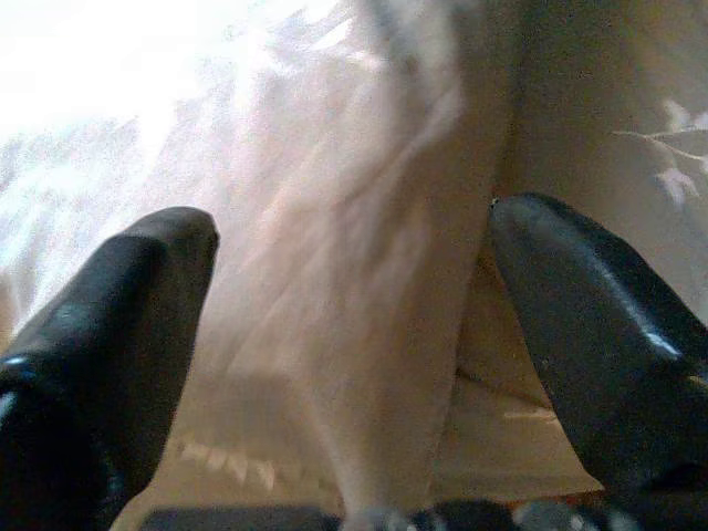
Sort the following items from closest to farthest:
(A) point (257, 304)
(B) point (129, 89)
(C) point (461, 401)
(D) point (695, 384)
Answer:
(D) point (695, 384)
(A) point (257, 304)
(B) point (129, 89)
(C) point (461, 401)

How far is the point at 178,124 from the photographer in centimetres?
17.7

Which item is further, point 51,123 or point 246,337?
point 51,123

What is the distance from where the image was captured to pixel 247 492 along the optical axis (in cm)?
26.6

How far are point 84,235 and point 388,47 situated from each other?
0.14m

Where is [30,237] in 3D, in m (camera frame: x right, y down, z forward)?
(-0.133, -0.010, 0.184)

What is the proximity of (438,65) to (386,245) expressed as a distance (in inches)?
2.96

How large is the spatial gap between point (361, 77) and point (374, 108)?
1.4 cm

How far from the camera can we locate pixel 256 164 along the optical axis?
164mm

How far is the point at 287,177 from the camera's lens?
161 mm

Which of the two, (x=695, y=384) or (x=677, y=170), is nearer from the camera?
(x=695, y=384)

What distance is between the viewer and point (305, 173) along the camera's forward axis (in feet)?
0.53

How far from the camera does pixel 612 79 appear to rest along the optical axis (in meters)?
0.29

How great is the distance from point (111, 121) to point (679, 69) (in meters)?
0.34

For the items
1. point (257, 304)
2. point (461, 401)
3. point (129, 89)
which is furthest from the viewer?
point (461, 401)

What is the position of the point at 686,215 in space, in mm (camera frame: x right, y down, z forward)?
(200, -27, 259)

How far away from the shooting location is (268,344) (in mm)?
159

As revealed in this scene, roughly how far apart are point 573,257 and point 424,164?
4.16 inches

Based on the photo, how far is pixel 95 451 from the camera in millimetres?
58

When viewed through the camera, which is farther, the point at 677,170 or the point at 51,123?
the point at 677,170

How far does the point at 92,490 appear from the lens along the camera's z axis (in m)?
0.06

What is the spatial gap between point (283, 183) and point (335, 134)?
26mm

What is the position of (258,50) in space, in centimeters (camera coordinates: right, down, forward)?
(-3.7, -8.5, 17.8)
